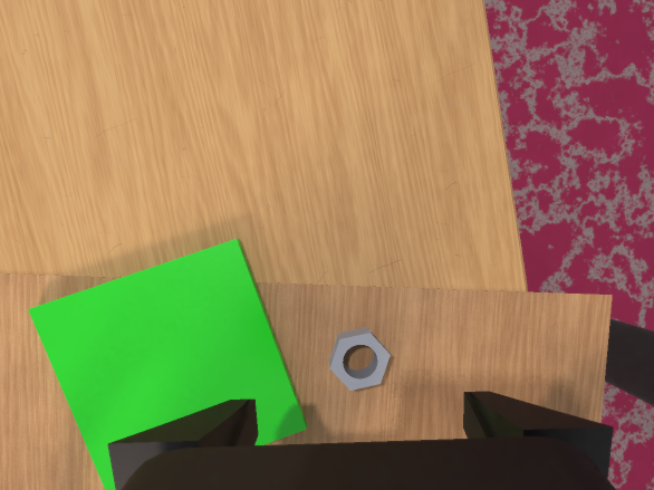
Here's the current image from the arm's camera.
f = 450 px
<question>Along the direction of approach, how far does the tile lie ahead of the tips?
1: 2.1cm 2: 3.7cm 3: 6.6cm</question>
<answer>3</answer>
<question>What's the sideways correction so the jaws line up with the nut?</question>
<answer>0.4cm to the right</answer>
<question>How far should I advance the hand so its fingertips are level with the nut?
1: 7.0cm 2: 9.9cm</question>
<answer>1</answer>
